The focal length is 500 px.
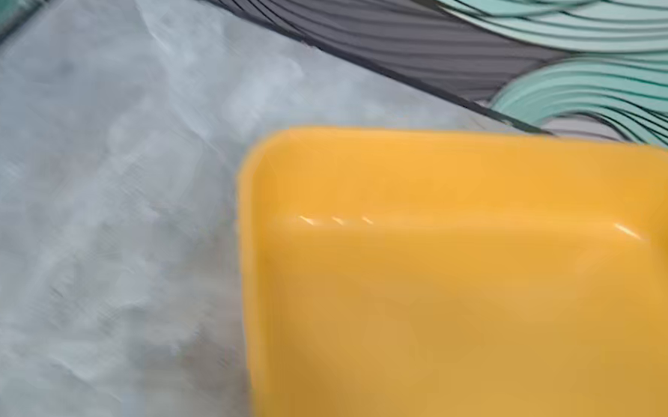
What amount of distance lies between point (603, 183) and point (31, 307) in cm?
41.8

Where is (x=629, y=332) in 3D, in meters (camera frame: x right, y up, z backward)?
(0.212, -0.086, -0.369)

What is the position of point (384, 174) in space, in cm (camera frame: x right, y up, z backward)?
(3.6, 2.1, -37.6)

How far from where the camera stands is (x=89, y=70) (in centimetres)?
41.2

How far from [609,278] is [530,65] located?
0.20 m

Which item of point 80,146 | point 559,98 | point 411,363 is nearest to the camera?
point 411,363

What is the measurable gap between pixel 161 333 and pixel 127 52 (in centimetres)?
25.3

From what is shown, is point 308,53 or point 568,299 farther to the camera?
point 308,53

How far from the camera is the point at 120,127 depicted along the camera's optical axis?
0.38 metres

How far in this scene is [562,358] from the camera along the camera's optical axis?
343 millimetres

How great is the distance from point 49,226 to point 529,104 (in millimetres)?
439

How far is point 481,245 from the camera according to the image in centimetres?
39.0

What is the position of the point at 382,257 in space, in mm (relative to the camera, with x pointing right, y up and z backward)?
(34, -35, -364)

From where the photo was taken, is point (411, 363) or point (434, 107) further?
point (434, 107)

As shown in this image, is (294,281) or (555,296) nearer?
(294,281)

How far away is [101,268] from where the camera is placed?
306 mm

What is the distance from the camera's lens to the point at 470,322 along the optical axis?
1.132ft

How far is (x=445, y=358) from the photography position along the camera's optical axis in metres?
0.32

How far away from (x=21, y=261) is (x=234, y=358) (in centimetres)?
14.3

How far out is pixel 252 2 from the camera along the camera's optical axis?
52.4 centimetres

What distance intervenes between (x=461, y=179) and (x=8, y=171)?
32.1cm

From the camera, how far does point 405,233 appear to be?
382 mm

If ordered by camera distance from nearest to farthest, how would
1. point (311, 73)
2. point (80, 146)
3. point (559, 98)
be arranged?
point (80, 146) → point (311, 73) → point (559, 98)
